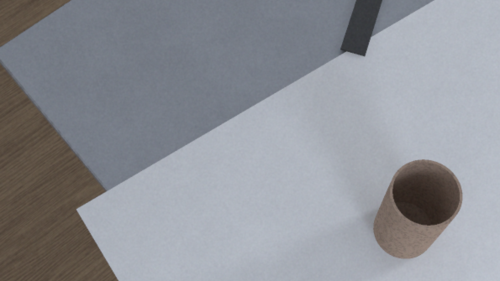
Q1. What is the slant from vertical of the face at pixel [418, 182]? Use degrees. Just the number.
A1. 1

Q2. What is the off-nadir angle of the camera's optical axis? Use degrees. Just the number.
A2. 23

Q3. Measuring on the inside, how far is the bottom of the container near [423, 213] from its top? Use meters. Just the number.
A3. 0.11

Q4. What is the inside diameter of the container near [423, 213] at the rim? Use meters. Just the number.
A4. 0.06

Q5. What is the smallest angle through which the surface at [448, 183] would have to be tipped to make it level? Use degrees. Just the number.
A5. 90

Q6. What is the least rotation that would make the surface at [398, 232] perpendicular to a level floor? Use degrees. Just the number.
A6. 1

